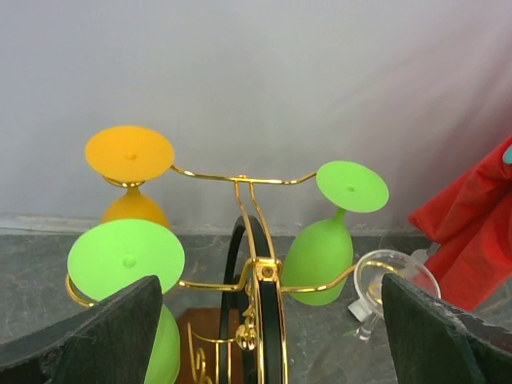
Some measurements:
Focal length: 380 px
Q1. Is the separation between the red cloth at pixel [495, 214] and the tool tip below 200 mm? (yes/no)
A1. No.

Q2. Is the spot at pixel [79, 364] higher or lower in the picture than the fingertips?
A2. In the picture, the spot at pixel [79, 364] appears lower than the fingertips.

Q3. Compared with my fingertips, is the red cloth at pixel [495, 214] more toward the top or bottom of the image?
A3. The red cloth at pixel [495, 214] is nearer the top of the image than the fingertips.

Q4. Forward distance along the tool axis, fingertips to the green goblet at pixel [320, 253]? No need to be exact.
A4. 173 mm.

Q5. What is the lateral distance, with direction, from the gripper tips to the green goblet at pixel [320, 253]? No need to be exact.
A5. 54 mm right, approximately.

